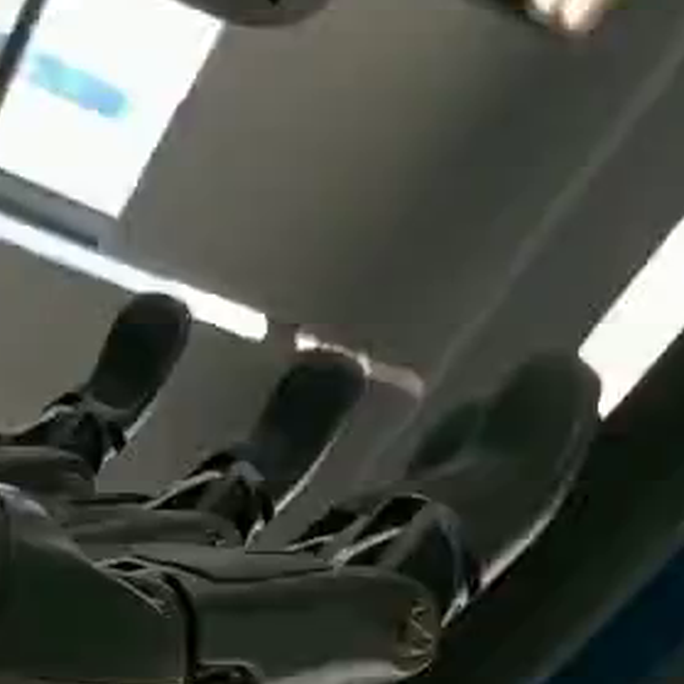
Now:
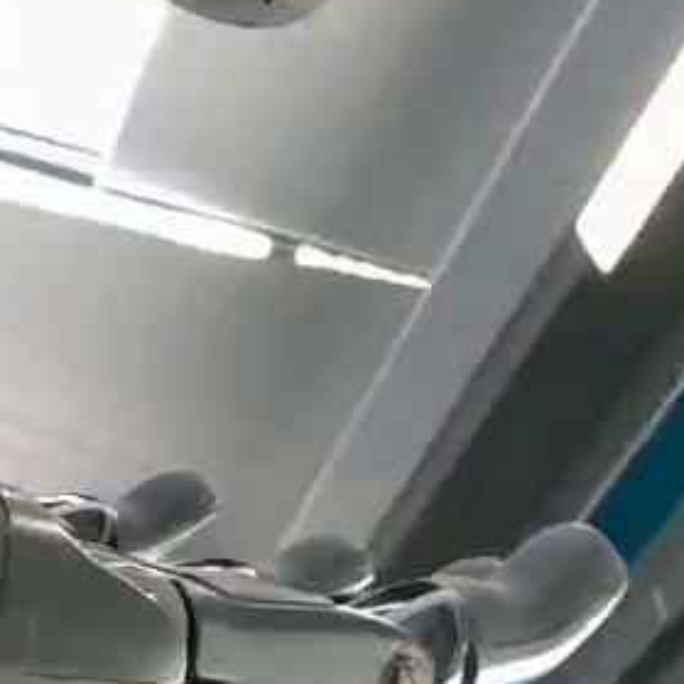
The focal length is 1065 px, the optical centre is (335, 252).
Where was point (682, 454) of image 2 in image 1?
[659, 617]
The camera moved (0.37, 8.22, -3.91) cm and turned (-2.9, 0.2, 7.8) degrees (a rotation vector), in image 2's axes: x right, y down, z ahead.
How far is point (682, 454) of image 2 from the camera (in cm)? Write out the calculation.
In image 1: (659, 617)
Lens distortion: small
Without the rotation = (659, 617) rotated by (2.9, -0.2, -7.8) degrees = (692, 512)
Disparity in y = 512 - 454 = 58 px
Pixels from centre = 512 - 252 = 260 px
Depth = (focal length · move down - pixels from centre · move ahead) / disparity = (1065 · 8.22 - 260 · (-3.91)) / 58 = (8754.3 - (-1016.6)) / 58 = 9770.9 / 58 = 168.5 cm
